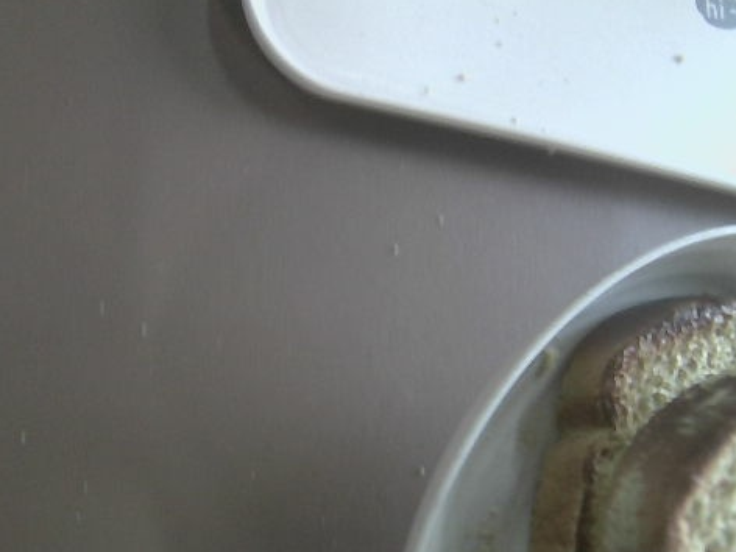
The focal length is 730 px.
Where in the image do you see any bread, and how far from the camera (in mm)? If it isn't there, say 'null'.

(711, 465), 138 millimeters

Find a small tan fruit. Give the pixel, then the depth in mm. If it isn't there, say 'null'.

null

